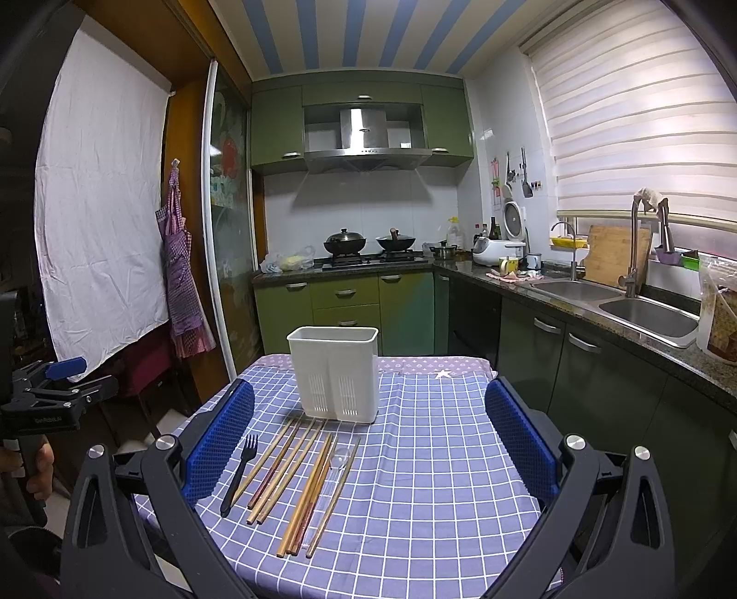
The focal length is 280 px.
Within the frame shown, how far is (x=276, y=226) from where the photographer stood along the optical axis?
2316 millimetres

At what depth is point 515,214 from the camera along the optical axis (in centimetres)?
158.4

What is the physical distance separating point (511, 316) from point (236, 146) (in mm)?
1960

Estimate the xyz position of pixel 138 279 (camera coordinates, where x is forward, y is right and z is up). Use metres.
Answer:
(1.007, -1.064, 0.113)

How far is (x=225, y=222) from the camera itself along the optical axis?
149.3cm

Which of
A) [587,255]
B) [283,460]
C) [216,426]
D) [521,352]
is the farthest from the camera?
[587,255]

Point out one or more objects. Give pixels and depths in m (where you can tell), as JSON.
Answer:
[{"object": "checked purple tablecloth", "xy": [438, 461], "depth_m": 0.358}, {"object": "black fork", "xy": [238, 472], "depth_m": 0.339}, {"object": "white slotted utensil holder", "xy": [334, 372], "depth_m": 0.444}, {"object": "double sink", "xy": [645, 314]}, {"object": "clear plastic spoon", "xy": [333, 470]}]

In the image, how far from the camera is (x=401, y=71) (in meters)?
1.725

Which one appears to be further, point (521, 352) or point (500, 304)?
point (500, 304)

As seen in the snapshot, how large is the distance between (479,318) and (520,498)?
1158 mm

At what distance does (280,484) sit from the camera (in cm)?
32.5

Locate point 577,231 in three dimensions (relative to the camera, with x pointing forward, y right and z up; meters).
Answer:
(1.245, 1.201, 0.412)

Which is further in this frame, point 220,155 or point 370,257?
point 370,257

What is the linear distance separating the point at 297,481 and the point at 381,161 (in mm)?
2186

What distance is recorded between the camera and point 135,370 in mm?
1055

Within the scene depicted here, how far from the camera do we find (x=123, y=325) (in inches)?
34.70

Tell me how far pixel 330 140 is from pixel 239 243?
4.137ft

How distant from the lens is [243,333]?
1.677 meters
